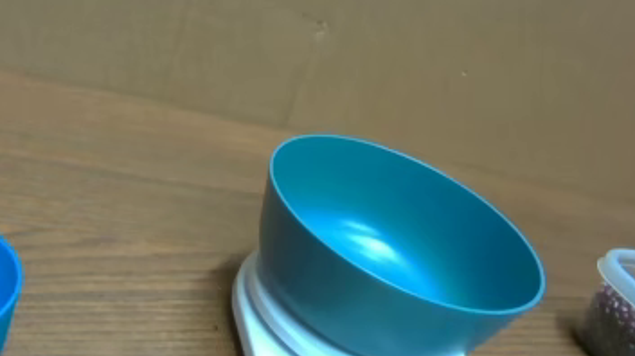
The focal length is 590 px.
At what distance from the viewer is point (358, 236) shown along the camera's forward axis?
0.424 m

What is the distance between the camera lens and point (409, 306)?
281mm

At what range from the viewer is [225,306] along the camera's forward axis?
14.63 inches

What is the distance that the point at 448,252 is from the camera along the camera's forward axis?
16.24 inches

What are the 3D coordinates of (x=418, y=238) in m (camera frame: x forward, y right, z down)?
(0.424, 0.068, 0.043)

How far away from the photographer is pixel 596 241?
74.6 cm

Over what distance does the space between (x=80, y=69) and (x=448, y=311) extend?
1.466 ft

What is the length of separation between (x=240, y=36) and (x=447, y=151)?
1.057 ft

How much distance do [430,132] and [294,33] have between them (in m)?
0.232

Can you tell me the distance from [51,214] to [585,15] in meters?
0.651

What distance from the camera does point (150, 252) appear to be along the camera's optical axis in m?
0.385

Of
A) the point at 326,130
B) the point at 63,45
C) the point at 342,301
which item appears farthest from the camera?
the point at 326,130

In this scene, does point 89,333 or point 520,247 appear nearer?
point 89,333

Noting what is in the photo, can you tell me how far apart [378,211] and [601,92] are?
1.724ft

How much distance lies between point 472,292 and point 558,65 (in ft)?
1.579

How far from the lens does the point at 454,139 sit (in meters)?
0.782

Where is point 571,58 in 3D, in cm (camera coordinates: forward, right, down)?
(77.9, 30.2, -14.3)

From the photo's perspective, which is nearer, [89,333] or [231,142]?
[89,333]

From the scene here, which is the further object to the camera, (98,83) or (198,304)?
(98,83)

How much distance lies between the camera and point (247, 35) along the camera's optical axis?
24.13 inches

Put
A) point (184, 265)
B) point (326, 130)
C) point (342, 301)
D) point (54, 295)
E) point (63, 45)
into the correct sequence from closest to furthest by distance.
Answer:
point (342, 301), point (54, 295), point (184, 265), point (63, 45), point (326, 130)

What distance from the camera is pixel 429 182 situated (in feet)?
1.375

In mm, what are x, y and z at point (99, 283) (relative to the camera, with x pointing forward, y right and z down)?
(341, -134, 65)
